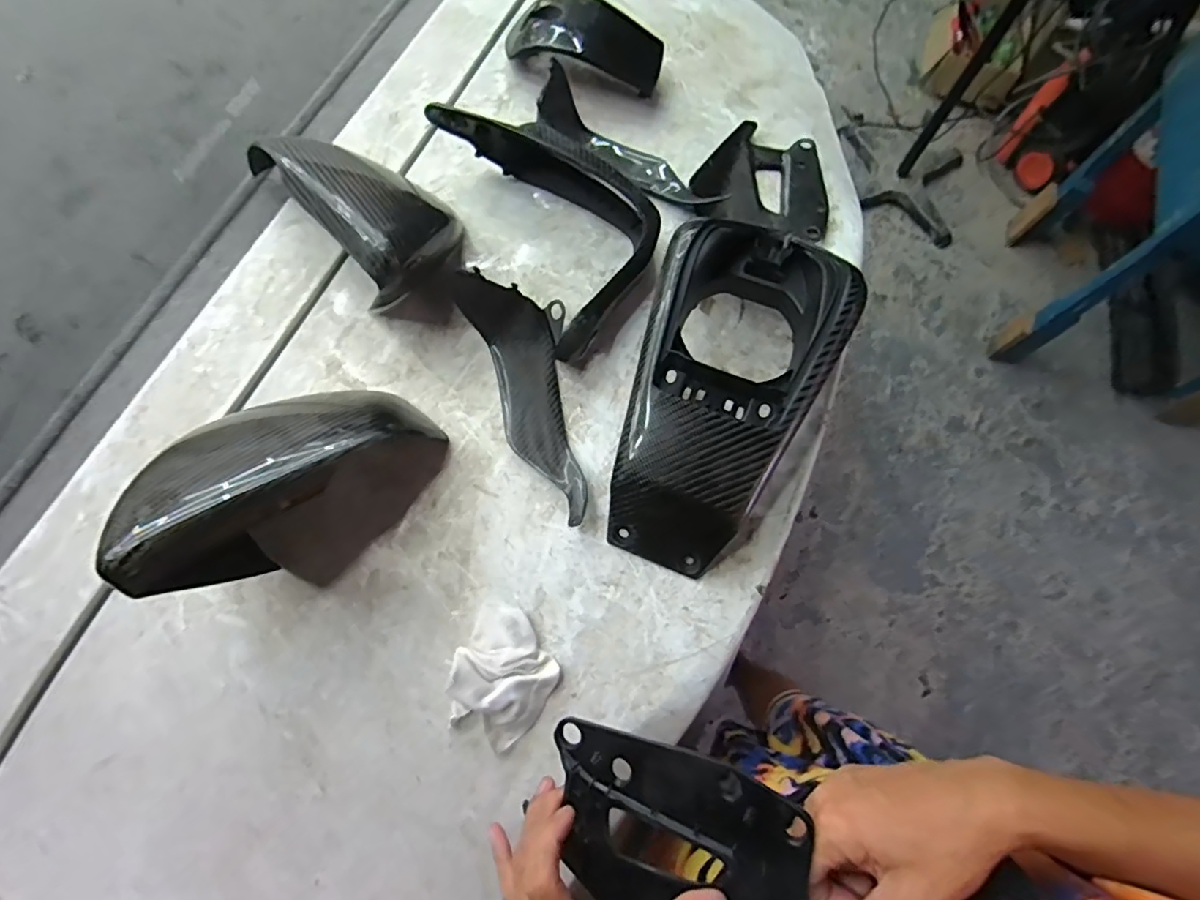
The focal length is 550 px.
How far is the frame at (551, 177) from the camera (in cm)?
52.8
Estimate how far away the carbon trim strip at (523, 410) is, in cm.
49.3
